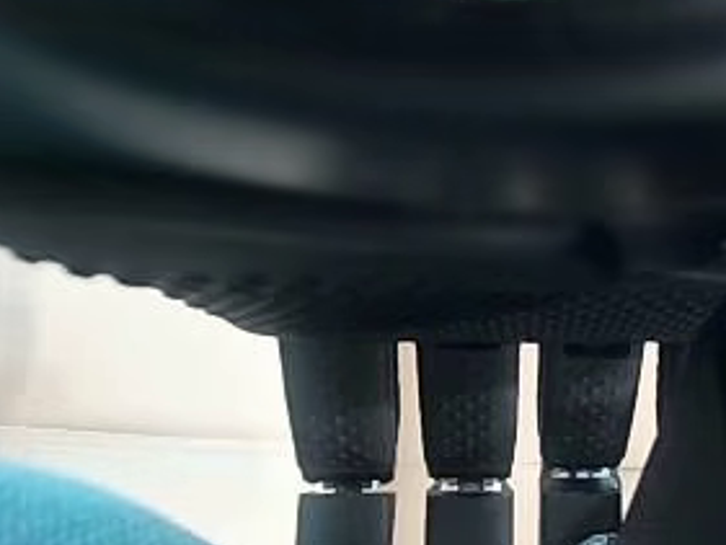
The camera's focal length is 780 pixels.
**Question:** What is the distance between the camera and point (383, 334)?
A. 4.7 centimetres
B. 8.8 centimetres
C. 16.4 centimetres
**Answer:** B.

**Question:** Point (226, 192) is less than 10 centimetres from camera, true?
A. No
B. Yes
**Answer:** B.

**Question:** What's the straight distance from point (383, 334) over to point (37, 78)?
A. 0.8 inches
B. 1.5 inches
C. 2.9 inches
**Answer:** B.

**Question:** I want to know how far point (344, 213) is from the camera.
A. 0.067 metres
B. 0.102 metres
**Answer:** A.

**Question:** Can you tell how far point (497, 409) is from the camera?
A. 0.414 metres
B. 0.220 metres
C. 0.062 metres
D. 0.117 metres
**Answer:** D.

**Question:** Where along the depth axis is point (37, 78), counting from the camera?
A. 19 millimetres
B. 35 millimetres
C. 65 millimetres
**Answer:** C.

